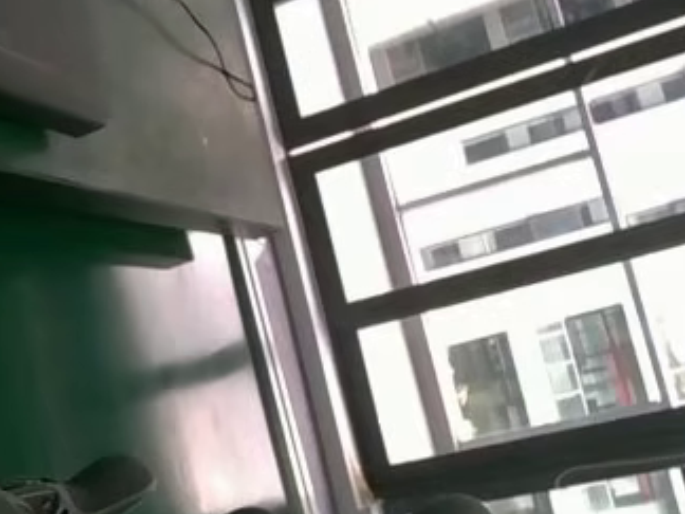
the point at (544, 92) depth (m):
2.9
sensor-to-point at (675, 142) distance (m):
2.8
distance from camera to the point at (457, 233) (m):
3.0
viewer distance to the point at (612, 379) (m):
2.8
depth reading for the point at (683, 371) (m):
2.7
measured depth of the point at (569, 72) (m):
2.9
